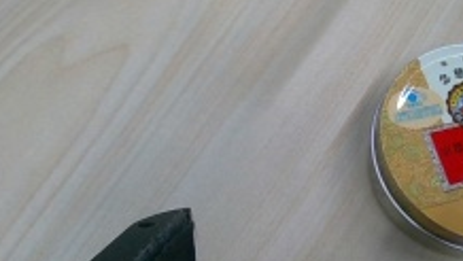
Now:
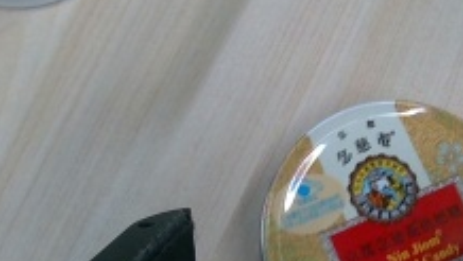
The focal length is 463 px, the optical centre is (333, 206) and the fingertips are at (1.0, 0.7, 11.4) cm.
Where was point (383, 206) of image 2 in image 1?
out of view
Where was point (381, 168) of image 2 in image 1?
out of view
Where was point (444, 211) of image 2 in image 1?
out of view
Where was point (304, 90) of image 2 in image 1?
[407, 43]
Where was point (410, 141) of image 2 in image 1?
out of view
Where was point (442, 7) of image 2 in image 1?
out of view
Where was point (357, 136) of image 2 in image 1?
[455, 66]
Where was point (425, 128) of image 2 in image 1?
out of view
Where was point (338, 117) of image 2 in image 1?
[442, 50]
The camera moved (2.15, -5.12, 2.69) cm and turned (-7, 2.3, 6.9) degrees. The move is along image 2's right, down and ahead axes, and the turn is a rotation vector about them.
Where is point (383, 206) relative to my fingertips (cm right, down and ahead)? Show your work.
Match in image 1: out of view, so can't triangulate
Depth by eye ≈ 11.8 cm
Right of the camera = (x - centre x) * depth / focal length = (383 - 333) * 11.8 / 463 = 1.3 cm
Down from the camera = (y - centre y) * depth / focal length = (206 - 206) * 11.8 / 463 = 0.0 cm
From the fingertips = (right, down, depth) - fingertips = (1.3, 0.0, 11.8) - (1.0, 0.7, 11.4) = (0.3, -0.7, 0.4) cm
Between the fingers? maybe
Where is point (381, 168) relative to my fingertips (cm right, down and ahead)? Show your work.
Match in image 1: out of view, so can't triangulate
Depth by eye ≈ 12.0 cm
Right of the camera = (x - centre x) * depth / focal length = (381 - 333) * 12.0 / 463 = 1.2 cm
Down from the camera = (y - centre y) * depth / focal length = (168 - 206) * 12.0 / 463 = -1.0 cm
From the fingertips = (right, down, depth) - fingertips = (1.2, -1.0, 12.0) - (1.0, 0.7, 11.4) = (0.2, -1.7, 0.6) cm
Between the fingers? maybe
